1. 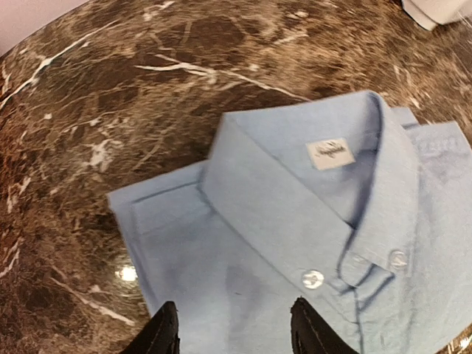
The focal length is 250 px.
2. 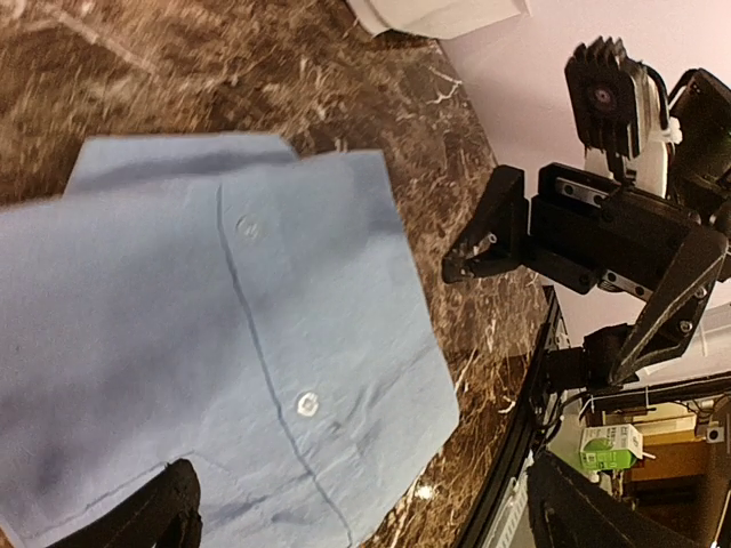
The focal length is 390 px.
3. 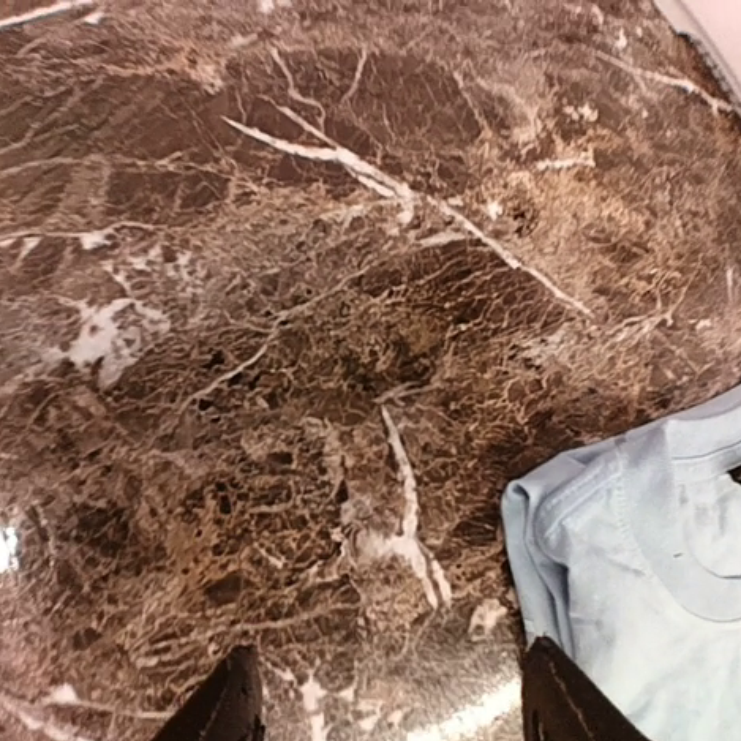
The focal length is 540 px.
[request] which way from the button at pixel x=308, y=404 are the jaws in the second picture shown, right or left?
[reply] Right
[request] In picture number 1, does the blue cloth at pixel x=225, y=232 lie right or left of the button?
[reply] Left
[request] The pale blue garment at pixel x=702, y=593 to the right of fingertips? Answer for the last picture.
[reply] Yes
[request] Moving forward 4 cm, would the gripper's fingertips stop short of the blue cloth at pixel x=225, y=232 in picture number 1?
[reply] Yes
